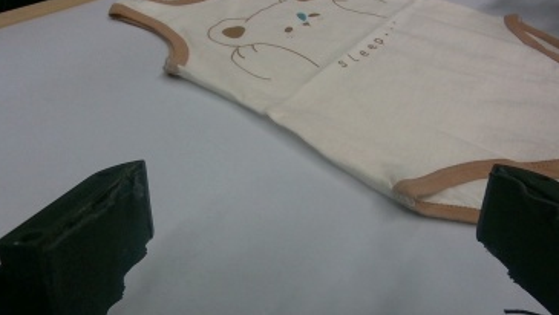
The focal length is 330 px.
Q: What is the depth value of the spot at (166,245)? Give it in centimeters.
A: Around 15.5 centimeters.
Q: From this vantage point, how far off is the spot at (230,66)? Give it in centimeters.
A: Around 26.1 centimeters.
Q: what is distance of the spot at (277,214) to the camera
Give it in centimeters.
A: 16.7 centimeters or so.
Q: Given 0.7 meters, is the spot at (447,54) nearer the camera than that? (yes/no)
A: Yes
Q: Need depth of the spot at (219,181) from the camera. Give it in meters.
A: I'd say 0.182 meters.
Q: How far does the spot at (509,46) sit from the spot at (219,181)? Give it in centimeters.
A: About 28.2 centimeters apart.
